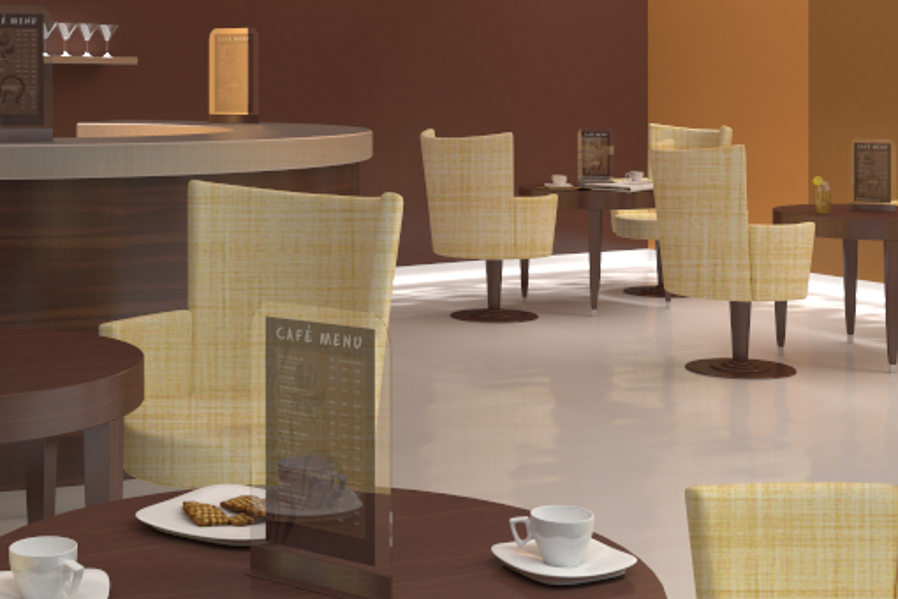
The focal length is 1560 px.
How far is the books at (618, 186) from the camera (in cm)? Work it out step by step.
Opposite edges: (584, 185), (653, 185)
Real span ≈ 38.3 cm
Span in pixels = 653 - 584 = 69 px
Distance = focal length * real span / span in pixels = 1560 * 38.3 / 69 = 865.9 cm
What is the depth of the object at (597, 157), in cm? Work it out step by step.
Opposite edges: (595, 130), (594, 184)
Real span ≈ 31.1 cm
Span in pixels = sqrt((595 - 594)^2 + (184 - 130)^2) = 54 px
Distance = focal length * real span / span in pixels = 1560 * 31.1 / 54 = 898.4 cm
